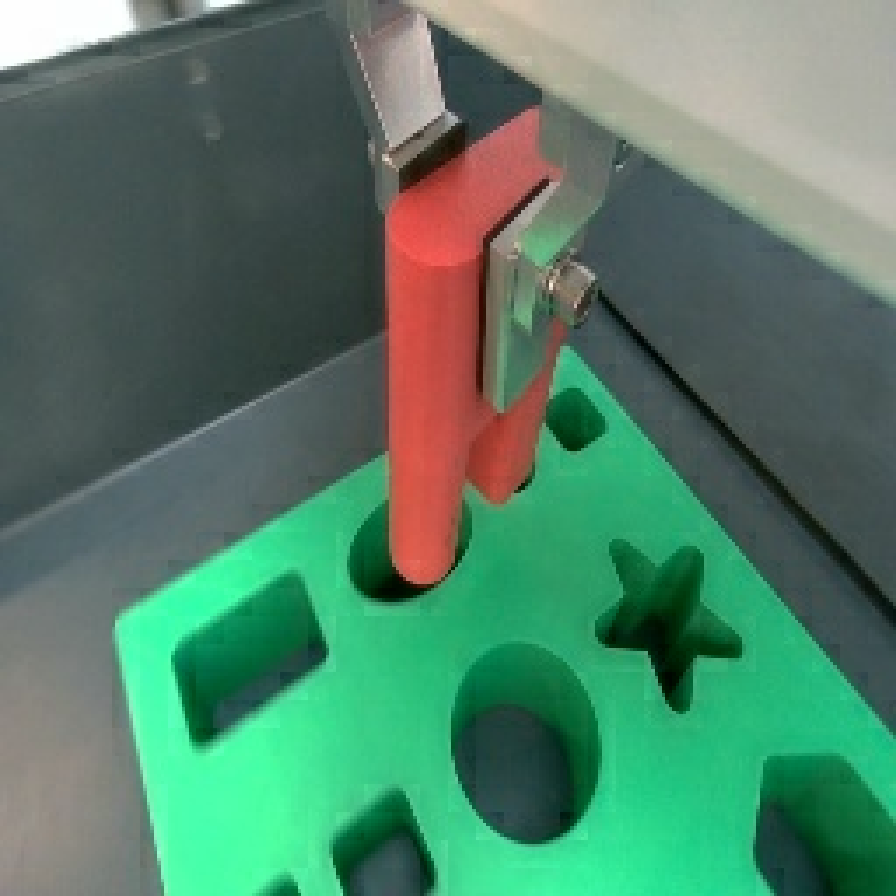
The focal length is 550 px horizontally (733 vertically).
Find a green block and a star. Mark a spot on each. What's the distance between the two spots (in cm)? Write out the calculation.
Green block: pixel (684, 698), depth ≈ 20.7 cm
Star: pixel (659, 614), depth ≈ 25.4 cm
Gap in the image plane ≈ 1.6 cm
Depth gap = 25.4 - 20.7 = 4.7 cm
Straight-line distance = sqrt(gap in the image plane^2 + depth gap^2) = sqrt(1.6^2 + 4.7^2) = 5.0 cm
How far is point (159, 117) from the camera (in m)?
0.257
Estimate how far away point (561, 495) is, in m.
0.242
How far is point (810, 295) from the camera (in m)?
0.290
